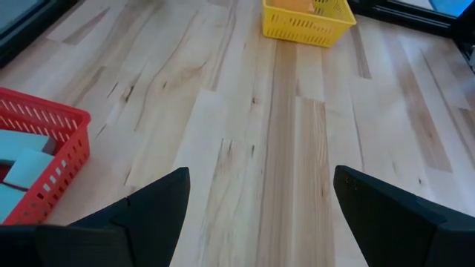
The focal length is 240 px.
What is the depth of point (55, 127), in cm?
22.0
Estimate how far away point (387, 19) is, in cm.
51.9
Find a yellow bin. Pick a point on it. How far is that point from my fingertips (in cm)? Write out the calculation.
Where the fingertips would meet: pixel (262, 177), depth ≈ 11.0 cm
Yellow bin: pixel (317, 29), depth ≈ 38.9 cm
Forward = object depth − fingertip depth = 38.9 − 11.0 = 27.9 cm
Right of the fingertips ≈ 11.6 cm
Down from the fingertips ≈ -19.3 cm
Distance = √(forward² + right² + down²) = √(27.9² + 11.6² + (-19.3)²) = 35.9 cm
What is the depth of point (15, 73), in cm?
27.9
